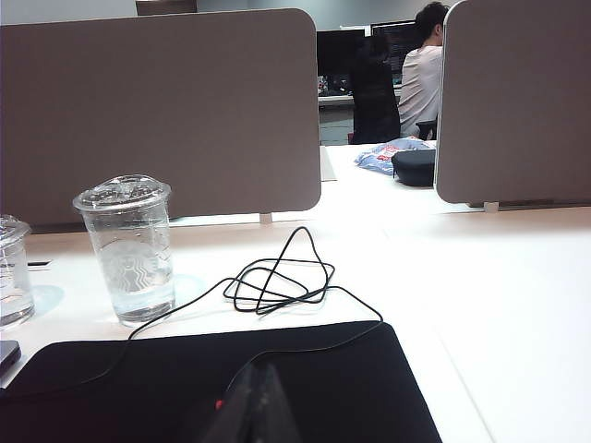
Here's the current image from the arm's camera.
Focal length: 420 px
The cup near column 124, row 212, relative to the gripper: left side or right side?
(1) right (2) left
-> (2)
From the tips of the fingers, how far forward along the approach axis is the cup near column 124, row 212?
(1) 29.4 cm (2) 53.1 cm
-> (1)
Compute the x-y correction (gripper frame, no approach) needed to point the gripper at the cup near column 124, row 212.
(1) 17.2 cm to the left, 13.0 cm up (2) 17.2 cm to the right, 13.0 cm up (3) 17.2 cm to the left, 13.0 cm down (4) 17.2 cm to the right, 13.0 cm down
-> (3)
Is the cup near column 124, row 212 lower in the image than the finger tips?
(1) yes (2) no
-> (2)
